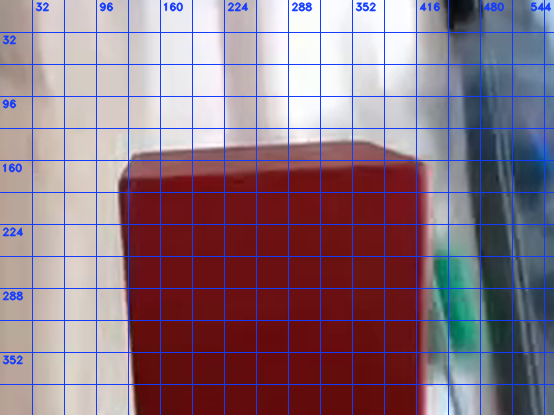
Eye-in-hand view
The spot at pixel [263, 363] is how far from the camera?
That's 0.083 meters.
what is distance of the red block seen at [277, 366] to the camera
0.083 meters.
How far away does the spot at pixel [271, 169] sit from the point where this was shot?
That's 0.082 meters.
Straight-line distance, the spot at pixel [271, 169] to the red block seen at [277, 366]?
Straight line: 0.019 meters.
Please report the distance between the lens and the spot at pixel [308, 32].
The spot at pixel [308, 32] sits about 0.448 meters away.
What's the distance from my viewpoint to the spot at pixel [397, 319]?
I'd estimate 0.084 meters.
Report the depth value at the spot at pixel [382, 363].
It's about 0.084 meters away.
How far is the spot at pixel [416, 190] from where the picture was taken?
I'd estimate 0.083 meters.
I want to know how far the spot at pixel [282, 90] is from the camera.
I'd estimate 0.415 meters.
